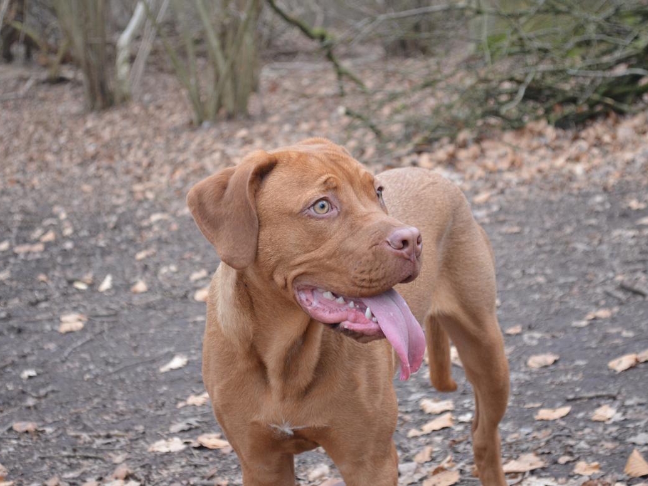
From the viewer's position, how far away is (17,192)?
1069 centimetres

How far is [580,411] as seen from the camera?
4449 millimetres

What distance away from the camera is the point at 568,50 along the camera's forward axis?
9.74 metres

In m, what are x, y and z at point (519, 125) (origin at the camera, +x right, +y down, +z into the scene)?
(2.40, -1.44, 9.57)

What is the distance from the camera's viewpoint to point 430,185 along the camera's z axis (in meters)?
3.75

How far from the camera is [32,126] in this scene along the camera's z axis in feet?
46.0

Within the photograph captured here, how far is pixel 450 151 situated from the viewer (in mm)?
9446

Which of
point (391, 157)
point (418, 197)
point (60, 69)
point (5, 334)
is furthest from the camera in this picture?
point (60, 69)

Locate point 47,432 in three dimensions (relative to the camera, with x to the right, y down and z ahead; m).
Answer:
(-1.66, 1.14, 4.68)

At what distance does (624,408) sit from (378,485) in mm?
1980

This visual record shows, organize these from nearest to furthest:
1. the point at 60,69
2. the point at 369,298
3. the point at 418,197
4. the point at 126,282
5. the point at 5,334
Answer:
the point at 369,298, the point at 418,197, the point at 5,334, the point at 126,282, the point at 60,69

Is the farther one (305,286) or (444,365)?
(444,365)

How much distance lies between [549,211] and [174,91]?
9.68m

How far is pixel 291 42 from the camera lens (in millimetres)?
17887

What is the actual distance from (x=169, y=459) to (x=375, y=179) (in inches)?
87.5

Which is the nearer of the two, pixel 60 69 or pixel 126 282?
pixel 126 282

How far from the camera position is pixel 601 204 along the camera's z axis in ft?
25.2

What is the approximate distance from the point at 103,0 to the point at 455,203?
11.4 meters

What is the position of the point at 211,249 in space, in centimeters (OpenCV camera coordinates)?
(-115, 7, 794)

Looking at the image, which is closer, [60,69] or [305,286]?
[305,286]

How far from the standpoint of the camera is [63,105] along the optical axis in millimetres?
15379

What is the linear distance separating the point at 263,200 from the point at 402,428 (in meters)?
2.28

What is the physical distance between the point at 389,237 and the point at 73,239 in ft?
22.1
